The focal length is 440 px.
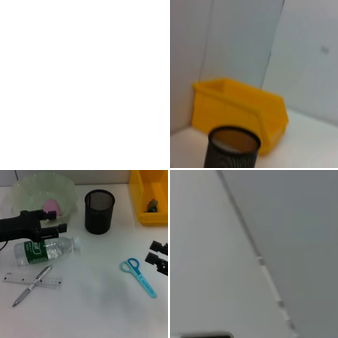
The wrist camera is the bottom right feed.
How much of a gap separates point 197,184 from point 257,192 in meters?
0.17

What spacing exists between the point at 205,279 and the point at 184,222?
0.14 metres

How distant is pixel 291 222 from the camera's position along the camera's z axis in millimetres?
880

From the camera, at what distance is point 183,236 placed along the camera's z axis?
989 millimetres

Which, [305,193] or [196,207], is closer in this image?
[305,193]

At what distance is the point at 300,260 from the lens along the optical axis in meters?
0.89

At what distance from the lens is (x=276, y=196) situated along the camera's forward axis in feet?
2.94

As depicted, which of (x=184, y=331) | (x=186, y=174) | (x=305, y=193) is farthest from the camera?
(x=186, y=174)

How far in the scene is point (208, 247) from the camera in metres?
1.00

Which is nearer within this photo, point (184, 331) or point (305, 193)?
point (305, 193)

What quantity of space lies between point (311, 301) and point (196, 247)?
28.2cm

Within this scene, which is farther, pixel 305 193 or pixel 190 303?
pixel 190 303

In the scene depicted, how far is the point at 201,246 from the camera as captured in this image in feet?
3.27

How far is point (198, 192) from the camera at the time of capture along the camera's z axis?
1039mm

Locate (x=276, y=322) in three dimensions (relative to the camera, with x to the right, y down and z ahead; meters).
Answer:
(0.050, 0.156, 0.999)

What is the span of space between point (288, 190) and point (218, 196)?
0.25 m

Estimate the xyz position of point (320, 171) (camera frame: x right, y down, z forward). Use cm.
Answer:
(11.4, -14.1, 75.9)

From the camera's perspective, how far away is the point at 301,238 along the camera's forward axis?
2.845 ft

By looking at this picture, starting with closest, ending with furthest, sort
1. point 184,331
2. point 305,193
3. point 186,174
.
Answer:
point 305,193 → point 184,331 → point 186,174

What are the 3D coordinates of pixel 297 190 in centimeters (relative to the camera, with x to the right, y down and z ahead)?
(8.1, -11.7, 83.2)

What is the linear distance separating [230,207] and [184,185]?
4.47 inches

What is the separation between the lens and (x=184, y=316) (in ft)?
3.05

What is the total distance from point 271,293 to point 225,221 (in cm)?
19.6
